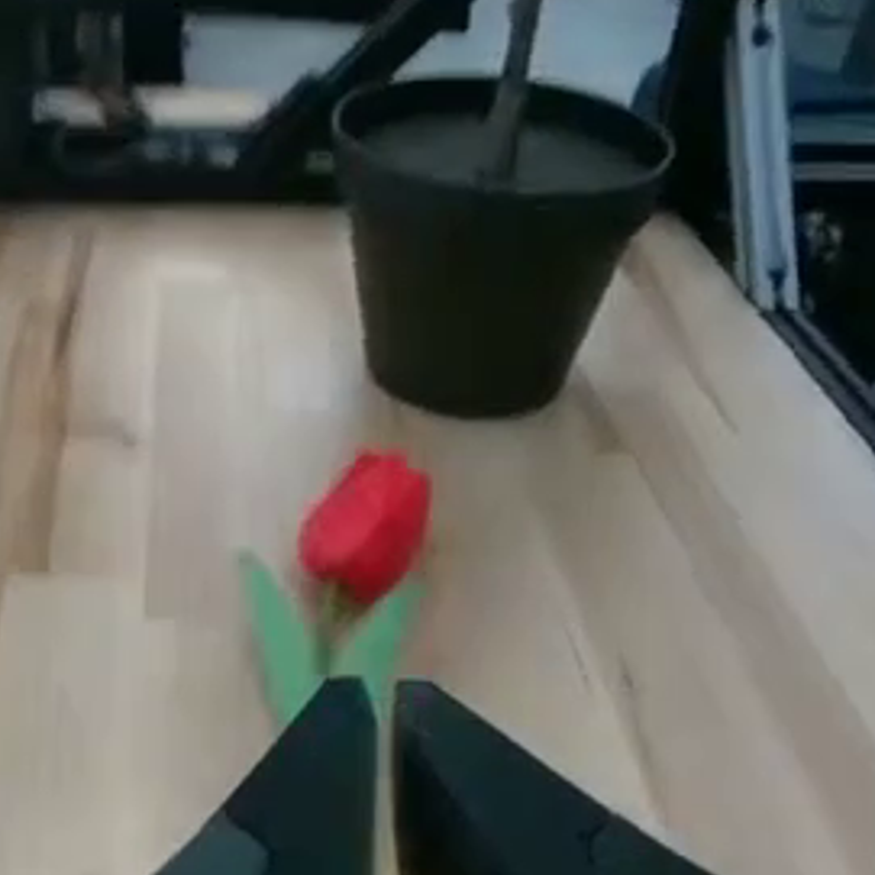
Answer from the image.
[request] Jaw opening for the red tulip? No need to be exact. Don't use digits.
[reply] Three centimetres.
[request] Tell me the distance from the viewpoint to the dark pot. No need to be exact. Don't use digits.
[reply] Thirty-six centimetres.
